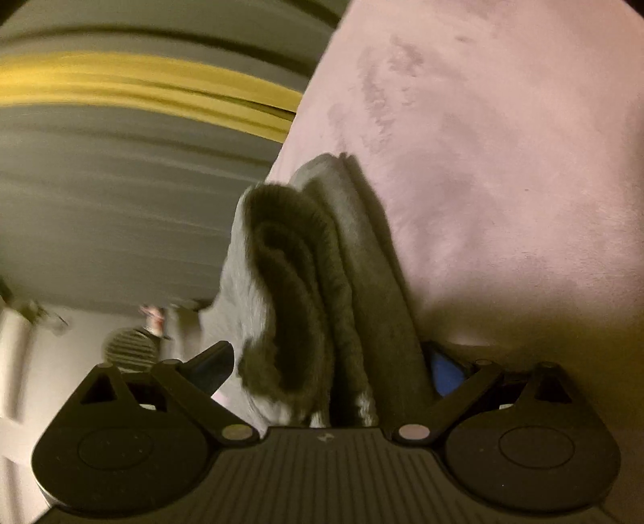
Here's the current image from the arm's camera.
Input: distance from camera to pixel column 432, row 145, in cm? Round it. Answer in JSON.
Output: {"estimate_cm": 15}
Input: What's the 3D distance pixel column 165, row 156 to pixel column 144, row 327, in cm? Round it. Answer in JSON.
Output: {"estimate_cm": 158}
Input: does pixel column 155, row 391 exceed 4 cm in distance from the camera
Answer in JSON.
Output: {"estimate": true}
Input: how far apart pixel column 432, row 145 and pixel column 401, row 267
Report lengths in cm. Round it. Answer in JSON.
Output: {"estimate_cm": 7}
